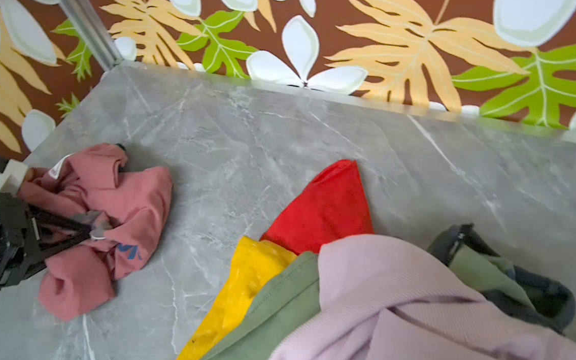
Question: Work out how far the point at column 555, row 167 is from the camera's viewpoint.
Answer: 40.9 centimeters

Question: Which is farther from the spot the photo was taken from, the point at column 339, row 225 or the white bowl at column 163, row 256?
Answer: can't see any white bowl

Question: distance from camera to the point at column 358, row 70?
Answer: 54.4 centimeters

